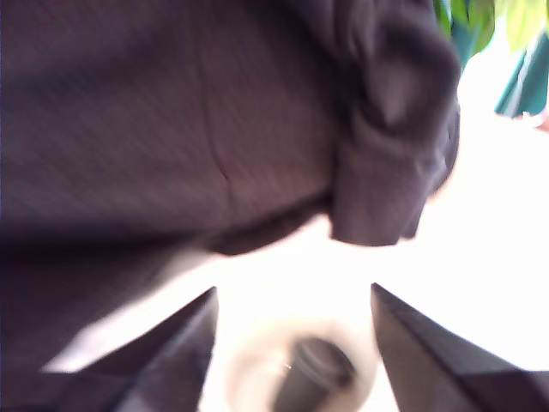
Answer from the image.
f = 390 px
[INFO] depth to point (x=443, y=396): 8.2 cm
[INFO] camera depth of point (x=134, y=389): 7.6 cm
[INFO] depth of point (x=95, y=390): 6.5 cm
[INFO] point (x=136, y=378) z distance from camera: 7.8 cm
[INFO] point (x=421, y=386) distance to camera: 9.2 cm
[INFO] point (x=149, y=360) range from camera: 8.5 cm
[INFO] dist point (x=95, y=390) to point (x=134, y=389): 1.3 cm
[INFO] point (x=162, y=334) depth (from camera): 9.7 cm
